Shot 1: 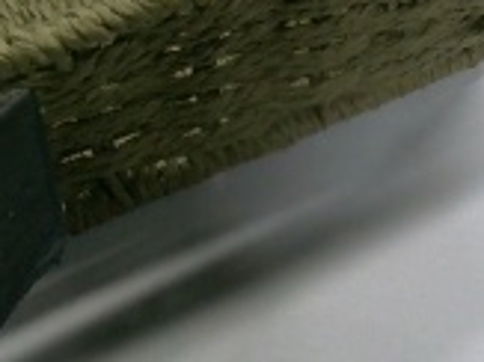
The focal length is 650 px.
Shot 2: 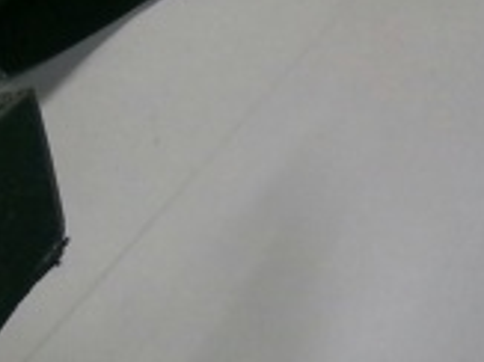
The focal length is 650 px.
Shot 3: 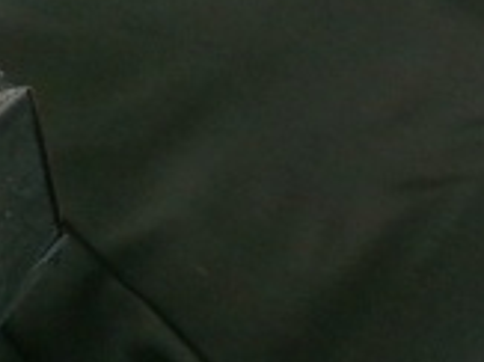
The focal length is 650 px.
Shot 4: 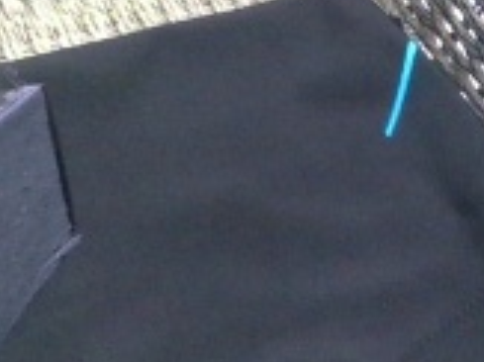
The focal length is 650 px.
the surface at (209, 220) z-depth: 0.20 m
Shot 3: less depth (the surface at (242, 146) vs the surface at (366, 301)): The surface at (366, 301)
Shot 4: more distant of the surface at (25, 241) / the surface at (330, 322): The surface at (330, 322)
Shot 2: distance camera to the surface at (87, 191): 0.19 m
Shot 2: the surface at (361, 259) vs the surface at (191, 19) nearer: The surface at (361, 259)
